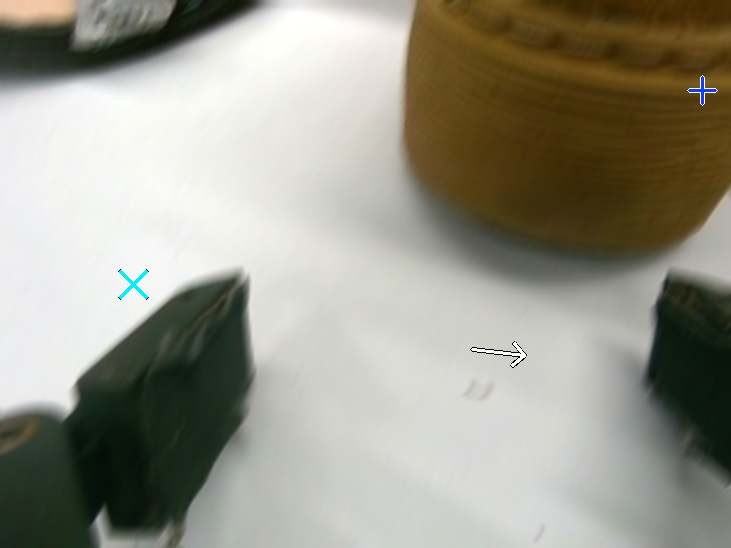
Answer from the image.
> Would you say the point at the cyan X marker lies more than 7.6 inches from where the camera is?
no
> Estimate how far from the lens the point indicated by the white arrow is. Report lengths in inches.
The point indicated by the white arrow sits about 4 inches away.
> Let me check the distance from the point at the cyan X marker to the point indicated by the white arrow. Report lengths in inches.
It's about 4 inches.
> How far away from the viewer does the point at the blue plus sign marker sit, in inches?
Its depth is about 3 inches.
